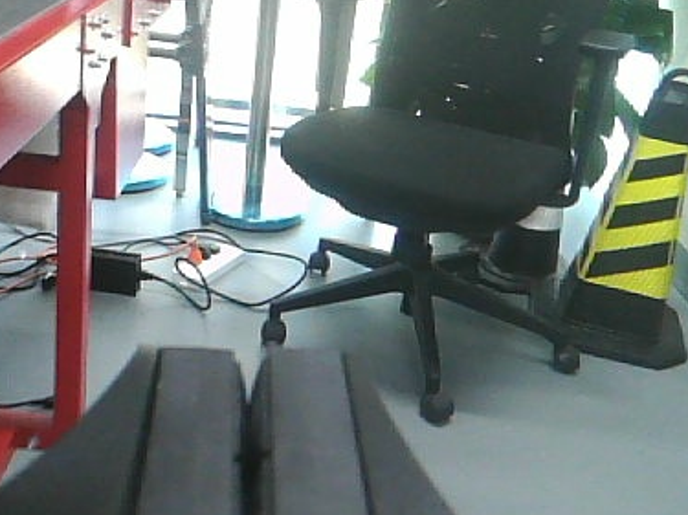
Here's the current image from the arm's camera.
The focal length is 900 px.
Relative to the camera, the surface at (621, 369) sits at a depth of 204 centimeters.
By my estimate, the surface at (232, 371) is 11 centimeters from the camera.
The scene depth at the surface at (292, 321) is 202 centimeters.
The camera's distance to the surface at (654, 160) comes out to 198 centimeters.
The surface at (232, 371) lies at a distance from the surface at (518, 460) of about 162 centimeters.
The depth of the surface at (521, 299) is 227 centimeters.
